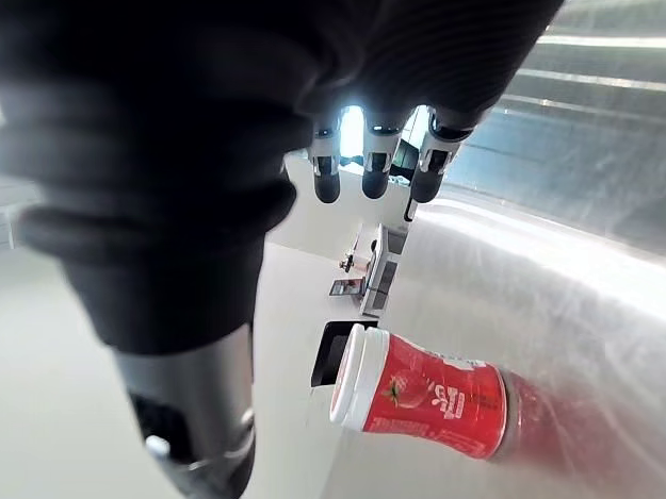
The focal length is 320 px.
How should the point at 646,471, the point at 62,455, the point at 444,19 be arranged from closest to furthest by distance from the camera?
the point at 444,19 < the point at 646,471 < the point at 62,455

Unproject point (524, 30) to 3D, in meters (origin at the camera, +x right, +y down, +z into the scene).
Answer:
(0.041, -0.047, 0.071)

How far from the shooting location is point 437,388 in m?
0.19

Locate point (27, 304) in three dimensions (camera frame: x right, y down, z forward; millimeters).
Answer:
(-1232, 223, 1248)

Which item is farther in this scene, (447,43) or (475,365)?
(475,365)

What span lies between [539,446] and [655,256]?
123mm

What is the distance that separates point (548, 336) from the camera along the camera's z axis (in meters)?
0.21

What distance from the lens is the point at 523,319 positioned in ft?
0.75

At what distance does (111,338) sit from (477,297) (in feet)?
0.99

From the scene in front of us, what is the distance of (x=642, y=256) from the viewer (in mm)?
168

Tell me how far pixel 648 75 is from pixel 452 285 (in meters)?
0.23

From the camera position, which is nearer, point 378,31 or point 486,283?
point 378,31

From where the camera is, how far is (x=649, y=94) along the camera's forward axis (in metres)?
0.18

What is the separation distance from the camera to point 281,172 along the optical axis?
2.40 inches

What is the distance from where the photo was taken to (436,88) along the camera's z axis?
0.282 feet

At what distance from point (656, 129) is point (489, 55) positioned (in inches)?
6.71

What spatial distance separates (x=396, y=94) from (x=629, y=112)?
19.6 centimetres

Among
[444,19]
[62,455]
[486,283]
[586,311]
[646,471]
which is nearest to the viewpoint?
[444,19]

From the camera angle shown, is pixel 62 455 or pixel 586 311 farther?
pixel 62 455

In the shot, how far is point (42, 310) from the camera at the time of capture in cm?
124.3

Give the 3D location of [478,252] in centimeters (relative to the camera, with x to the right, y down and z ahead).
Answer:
(14.3, 0.3, 32.1)

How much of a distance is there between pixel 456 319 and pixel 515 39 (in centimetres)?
30.3

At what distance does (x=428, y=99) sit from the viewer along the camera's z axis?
90mm
